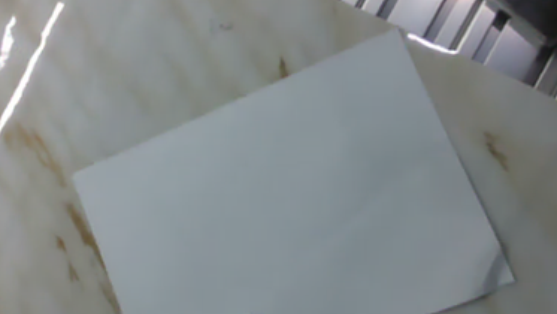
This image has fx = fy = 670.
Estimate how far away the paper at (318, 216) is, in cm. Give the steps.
Actual size ≈ 29.6 cm
Edge pixels: (121, 305), (456, 154)
Size in pixels = √((456 - 121)² + (305 - 154)²) = 367 px
Depth = focal length · actual size / size in pixels = 670 · 29.6 / 367 = 54.0 cm
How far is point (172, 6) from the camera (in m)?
0.572
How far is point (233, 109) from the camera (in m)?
0.554
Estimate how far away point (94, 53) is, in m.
0.585
